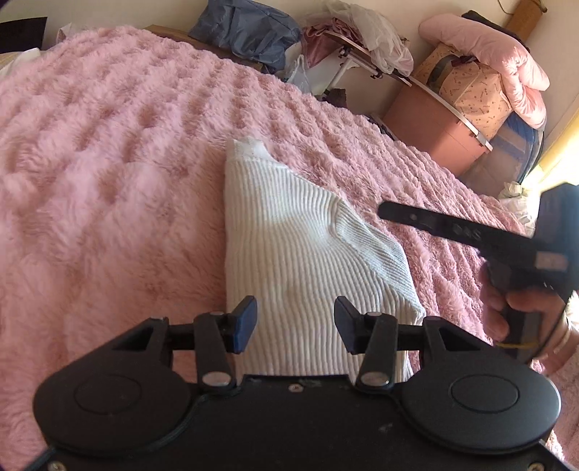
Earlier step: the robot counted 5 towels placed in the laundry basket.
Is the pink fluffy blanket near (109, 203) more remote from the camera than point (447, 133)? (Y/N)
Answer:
N
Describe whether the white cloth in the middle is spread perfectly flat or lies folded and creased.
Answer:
It lies folded and creased.
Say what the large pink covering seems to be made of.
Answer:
It seems to be made of soft, fluffy fabric.
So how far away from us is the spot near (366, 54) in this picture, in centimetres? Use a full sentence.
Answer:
The camera sees the spot near (366, 54) at a depth of 105.8 centimeters.
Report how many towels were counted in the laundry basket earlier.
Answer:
5 towels were counted in the laundry basket.
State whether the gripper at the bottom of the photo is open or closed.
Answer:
The gripper is open, with a gap between its two jaws.
